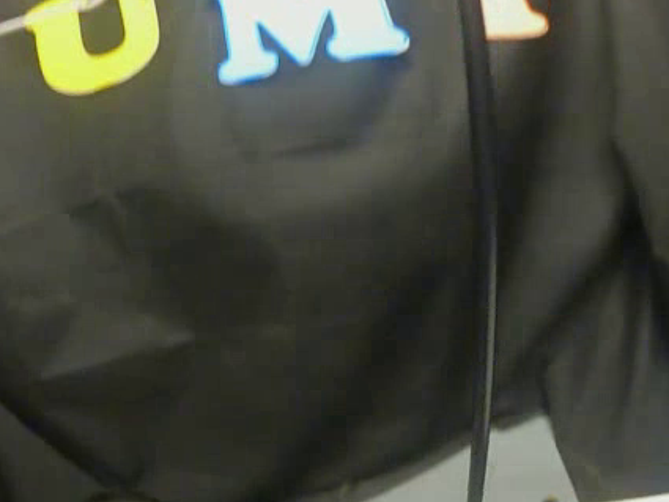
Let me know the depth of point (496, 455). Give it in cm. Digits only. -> 116.8
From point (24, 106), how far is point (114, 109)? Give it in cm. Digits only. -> 22.9
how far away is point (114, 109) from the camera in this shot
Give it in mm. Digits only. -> 942
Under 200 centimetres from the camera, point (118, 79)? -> yes
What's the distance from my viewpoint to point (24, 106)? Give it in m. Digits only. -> 0.924
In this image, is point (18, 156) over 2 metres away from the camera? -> no
